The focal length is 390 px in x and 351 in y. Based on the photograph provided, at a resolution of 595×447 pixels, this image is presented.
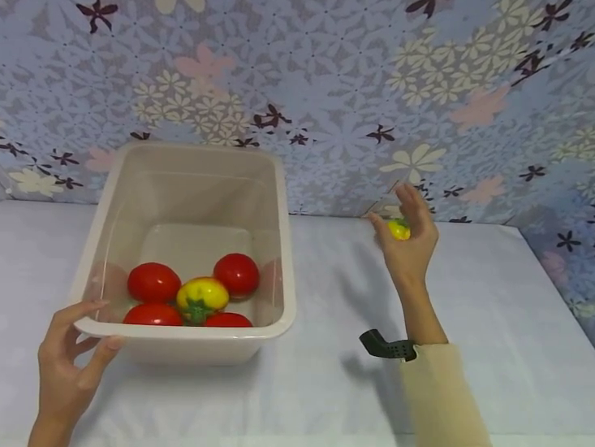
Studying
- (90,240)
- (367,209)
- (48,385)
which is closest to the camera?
(48,385)

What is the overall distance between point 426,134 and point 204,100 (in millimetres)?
302

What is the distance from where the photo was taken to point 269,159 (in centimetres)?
58.0

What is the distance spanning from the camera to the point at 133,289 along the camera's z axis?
523 millimetres

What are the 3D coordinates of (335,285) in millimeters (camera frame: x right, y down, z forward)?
(62, 114, 649)

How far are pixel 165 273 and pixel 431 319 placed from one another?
36.2cm

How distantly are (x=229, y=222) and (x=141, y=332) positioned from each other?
1.077 ft

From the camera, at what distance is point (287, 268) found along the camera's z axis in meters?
0.441

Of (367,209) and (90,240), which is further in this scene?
(367,209)

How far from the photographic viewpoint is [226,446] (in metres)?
0.450

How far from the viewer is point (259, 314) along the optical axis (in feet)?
1.846

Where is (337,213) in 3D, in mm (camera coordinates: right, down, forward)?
(76, -20, 761)

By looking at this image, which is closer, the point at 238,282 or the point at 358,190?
the point at 238,282

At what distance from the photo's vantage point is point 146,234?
0.643 meters

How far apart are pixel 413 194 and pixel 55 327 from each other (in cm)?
44.7

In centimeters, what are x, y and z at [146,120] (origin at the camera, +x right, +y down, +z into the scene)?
(-20.3, -15.3, 52.0)

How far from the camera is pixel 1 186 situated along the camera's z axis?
2.021 ft

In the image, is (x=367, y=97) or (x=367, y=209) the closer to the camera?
(x=367, y=97)

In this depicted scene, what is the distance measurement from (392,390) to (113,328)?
39.1 cm

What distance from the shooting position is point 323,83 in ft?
1.520

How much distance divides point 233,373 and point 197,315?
100 mm

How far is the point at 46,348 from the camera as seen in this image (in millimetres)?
338

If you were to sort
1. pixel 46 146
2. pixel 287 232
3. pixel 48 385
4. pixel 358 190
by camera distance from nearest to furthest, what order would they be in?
pixel 48 385 < pixel 287 232 < pixel 46 146 < pixel 358 190
